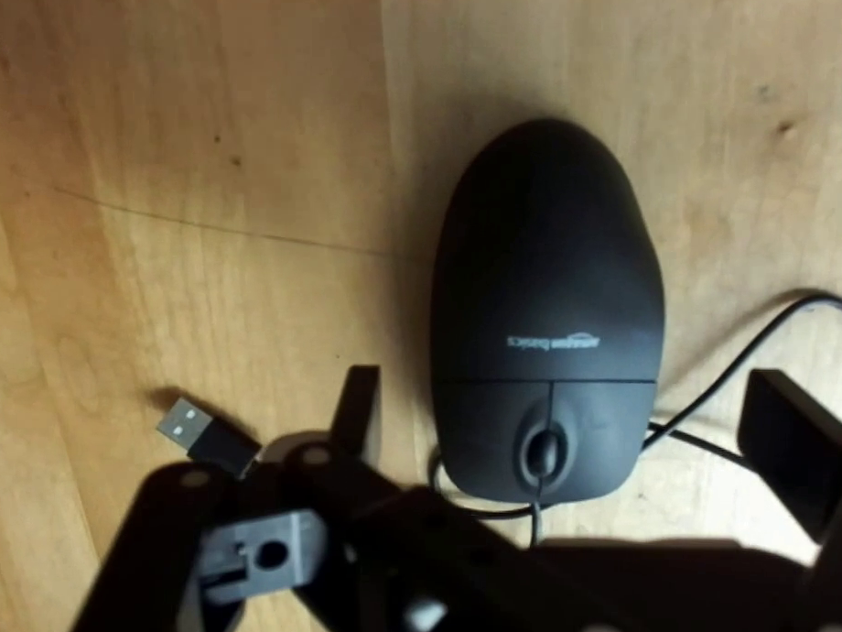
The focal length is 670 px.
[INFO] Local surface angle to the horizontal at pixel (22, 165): 0 degrees
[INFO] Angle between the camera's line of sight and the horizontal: 71 degrees
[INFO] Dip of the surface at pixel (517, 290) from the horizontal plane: 16 degrees
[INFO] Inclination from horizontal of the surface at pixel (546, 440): 8 degrees
